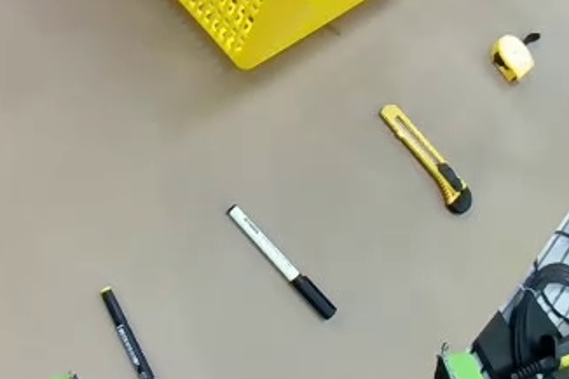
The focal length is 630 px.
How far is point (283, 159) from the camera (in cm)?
62.1
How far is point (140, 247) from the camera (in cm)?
54.8
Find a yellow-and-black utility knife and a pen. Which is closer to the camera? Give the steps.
Yellow-and-black utility knife: at (456, 194), depth: about 65.3 cm
Pen: at (302, 282), depth: about 57.0 cm
Comparison: 57.0 < 65.3
Closer to the camera: pen
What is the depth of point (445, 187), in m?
0.656
